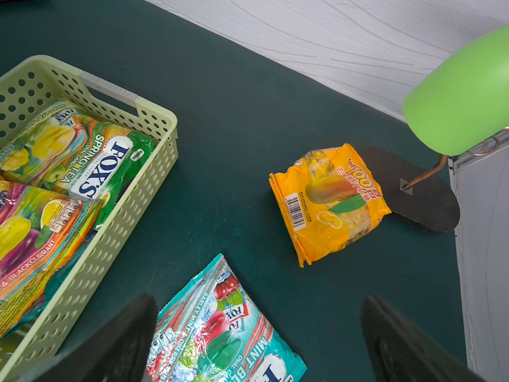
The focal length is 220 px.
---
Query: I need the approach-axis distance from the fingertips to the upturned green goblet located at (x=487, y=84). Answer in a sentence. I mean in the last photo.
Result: I'd say 13.8 cm.
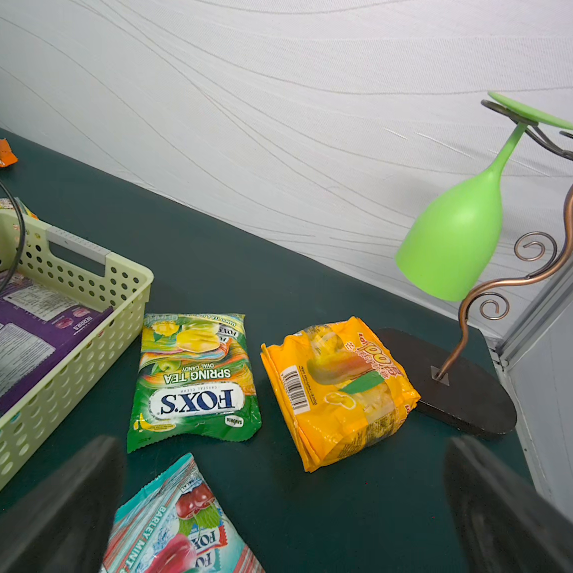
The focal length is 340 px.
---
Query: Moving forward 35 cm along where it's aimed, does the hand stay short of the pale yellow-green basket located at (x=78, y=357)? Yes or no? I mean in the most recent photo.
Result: No
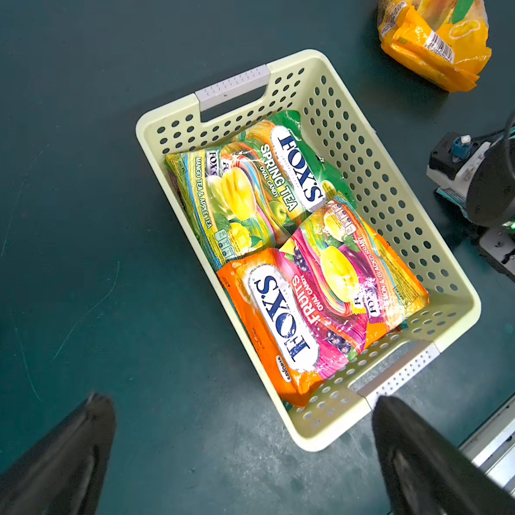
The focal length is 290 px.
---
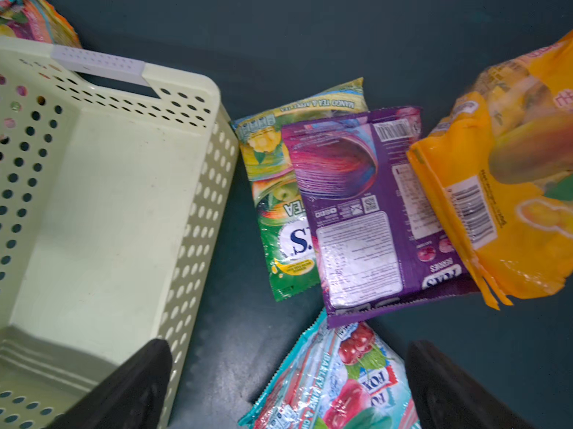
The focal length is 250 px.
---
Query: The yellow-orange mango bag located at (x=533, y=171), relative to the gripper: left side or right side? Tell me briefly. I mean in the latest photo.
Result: Easy: right.
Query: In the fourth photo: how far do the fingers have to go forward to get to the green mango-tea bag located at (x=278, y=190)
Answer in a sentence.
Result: I'd say 15.8 cm.
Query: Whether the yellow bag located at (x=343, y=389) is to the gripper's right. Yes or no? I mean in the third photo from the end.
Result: Yes
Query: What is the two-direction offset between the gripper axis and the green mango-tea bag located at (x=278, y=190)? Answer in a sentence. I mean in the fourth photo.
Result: It needs 0.7 cm to the left and 0.3 cm up.
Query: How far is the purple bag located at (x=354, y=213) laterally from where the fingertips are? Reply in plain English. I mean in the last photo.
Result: 5.9 cm to the right to line up with the purple bag located at (x=354, y=213).
